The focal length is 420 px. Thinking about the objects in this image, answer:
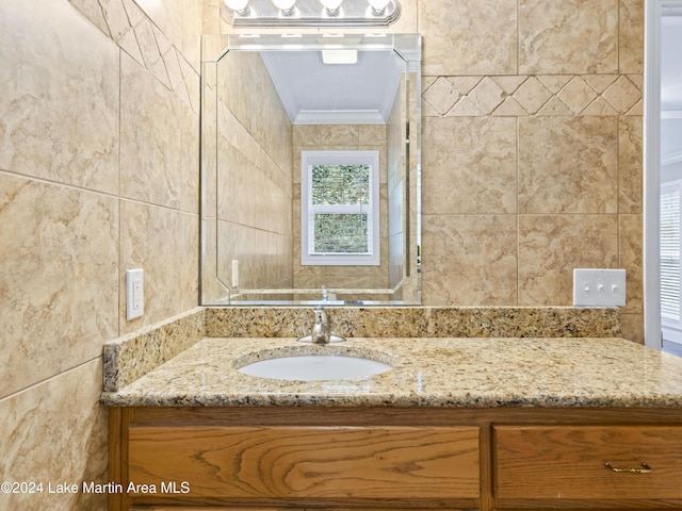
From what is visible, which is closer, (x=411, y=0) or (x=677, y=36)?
(x=411, y=0)

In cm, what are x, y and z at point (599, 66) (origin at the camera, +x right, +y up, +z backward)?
(86, 63, -140)

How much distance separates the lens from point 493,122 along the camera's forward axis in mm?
1411

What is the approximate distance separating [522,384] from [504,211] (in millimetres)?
687

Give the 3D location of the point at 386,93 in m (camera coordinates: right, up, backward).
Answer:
(0.16, 0.56, -1.44)

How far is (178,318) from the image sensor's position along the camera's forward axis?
1181 mm

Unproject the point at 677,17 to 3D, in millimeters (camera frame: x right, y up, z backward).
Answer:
(1161, 822, -1447)

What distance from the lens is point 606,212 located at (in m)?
1.40

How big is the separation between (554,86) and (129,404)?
1.54 m

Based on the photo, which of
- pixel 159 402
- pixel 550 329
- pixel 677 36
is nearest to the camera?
pixel 159 402

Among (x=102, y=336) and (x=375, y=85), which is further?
(x=375, y=85)

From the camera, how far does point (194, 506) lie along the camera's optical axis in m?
0.86

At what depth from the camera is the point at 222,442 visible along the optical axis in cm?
86

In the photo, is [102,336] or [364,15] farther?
[364,15]

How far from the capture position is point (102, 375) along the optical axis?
2.83 ft

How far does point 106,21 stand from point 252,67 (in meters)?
0.63

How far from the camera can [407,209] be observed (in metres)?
1.43

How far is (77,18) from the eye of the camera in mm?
778

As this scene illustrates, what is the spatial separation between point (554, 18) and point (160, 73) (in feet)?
4.17

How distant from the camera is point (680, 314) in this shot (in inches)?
212

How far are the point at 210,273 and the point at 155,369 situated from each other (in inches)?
18.2

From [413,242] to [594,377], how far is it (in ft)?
2.17

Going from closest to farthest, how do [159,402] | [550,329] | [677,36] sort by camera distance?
[159,402], [550,329], [677,36]
